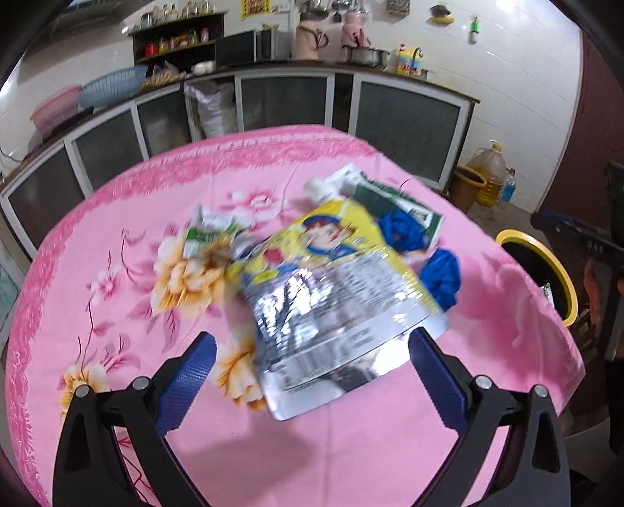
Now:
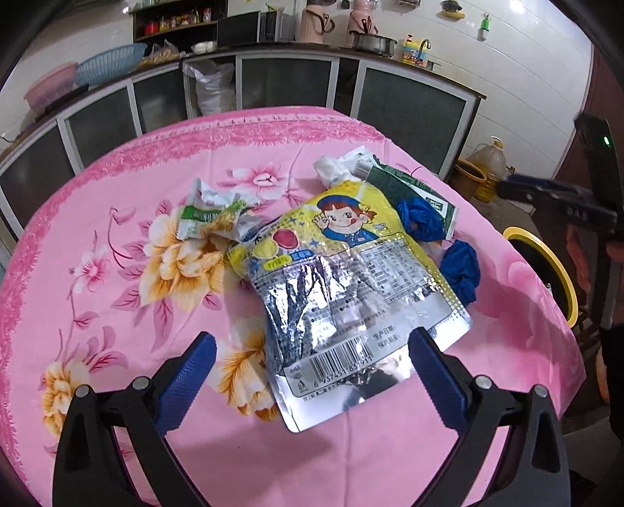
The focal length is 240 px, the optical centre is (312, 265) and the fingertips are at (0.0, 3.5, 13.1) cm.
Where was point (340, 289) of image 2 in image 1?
[321, 297]
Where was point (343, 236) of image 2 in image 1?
[325, 251]
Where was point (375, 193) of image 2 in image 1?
[358, 210]
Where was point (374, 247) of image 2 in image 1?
[353, 260]
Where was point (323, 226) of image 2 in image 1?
[307, 243]
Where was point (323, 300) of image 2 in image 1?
[305, 307]
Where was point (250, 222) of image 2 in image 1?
[246, 241]
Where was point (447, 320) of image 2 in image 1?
[422, 323]
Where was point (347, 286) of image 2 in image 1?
[328, 294]
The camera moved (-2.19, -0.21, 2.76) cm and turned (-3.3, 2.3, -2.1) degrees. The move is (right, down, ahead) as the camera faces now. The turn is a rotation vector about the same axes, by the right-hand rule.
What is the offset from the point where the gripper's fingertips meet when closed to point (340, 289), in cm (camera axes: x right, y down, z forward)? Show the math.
Same point in image 1: (321, 297)
Lens distortion: small
With the camera's turn undone = (321, 297) rotated by (3.3, -2.3, 2.1) degrees = (310, 283)
Parallax in x = 310 − 340 = -30 px
Pixels from centre = 310 − 312 = -2 px
Depth = (focal length × move right − pixels from centre × move ahead) ÷ parallax = (240 × (-2.19) − (-2) × 2.76) ÷ (-30) = (-525.6 − (-5.52)) ÷ (-30) = -520.08 ÷ (-30) = 17.3 cm
Right of the camera = (x − centre x) × depth ÷ focal length = (340 − 312) × 17.3 ÷ 240 = 2.0 cm
Down from the camera = (y − centre y) × depth ÷ focal length = (289 − 265) × 17.3 ÷ 240 = 1.7 cm
Offset = (right, down, depth) − fingertips = (2.0, 1.7, 17.3) − (0.0, 3.5, 13.1) = (2.0, -1.8, 4.2) cm
Between the fingers? no
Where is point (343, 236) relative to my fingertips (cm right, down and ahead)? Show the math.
Same point in image 1: (325, 251)
Lens distortion: small
With the camera's turn undone = (325, 251) rotated by (3.3, -2.3, 2.1) degrees = (316, 237)
Parallax in x = 316 − 343 = -27 px
Pixels from centre = 316 − 312 = 4 px
Depth = (focal length × move right − pixels from centre × move ahead) ÷ parallax = (240 × (-2.19) − 4 × 2.76) ÷ (-27) = (-525.6 − 11.04) ÷ (-27) = -536.64 ÷ (-27) = 19.9 cm
Right of the camera = (x − centre x) × depth ÷ focal length = (343 − 312) × 19.9 ÷ 240 = 2.6 cm
Down from the camera = (y − centre y) × depth ÷ focal length = (236 − 265) × 19.9 ÷ 240 = -2.4 cm
Offset = (right, down, depth) − fingertips = (2.6, -2.4, 19.9) − (0.0, 3.5, 13.1) = (2.6, -5.9, 6.8) cm
Between the fingers? no
